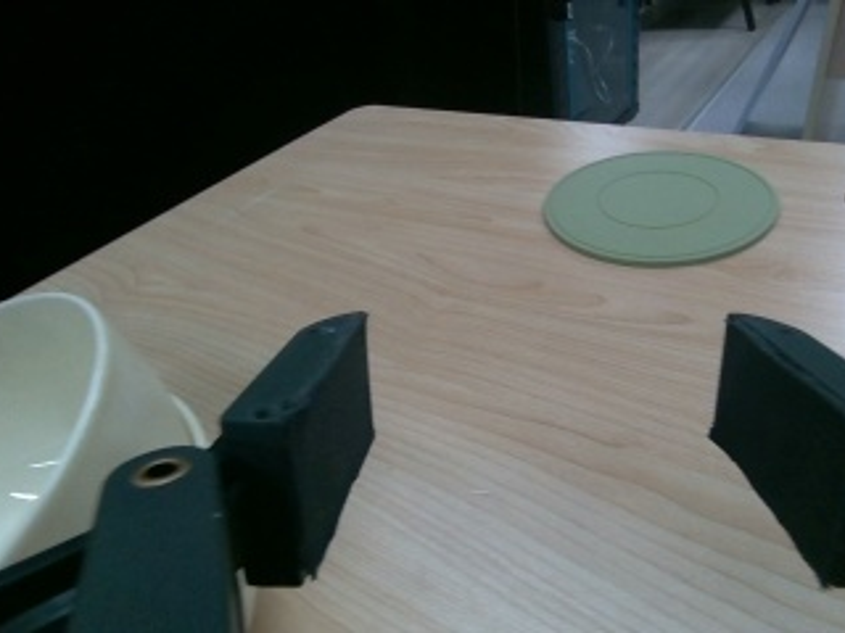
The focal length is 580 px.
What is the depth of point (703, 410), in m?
0.263
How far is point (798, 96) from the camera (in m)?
1.799
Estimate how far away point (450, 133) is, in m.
0.579
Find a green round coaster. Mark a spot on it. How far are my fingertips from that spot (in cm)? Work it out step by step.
Where the fingertips would meet: at (543, 349), depth ≈ 11.2 cm
Green round coaster: at (656, 207), depth ≈ 40.1 cm
Ahead = object depth - fingertip depth = 40.1 - 11.2 = 28.9 cm
Right of the fingertips ≈ 10.2 cm
Down from the fingertips ≈ -8.3 cm
Distance = √(ahead² + right² + down²) = √(28.9² + 10.2² + (-8.3)²) = 31.8 cm
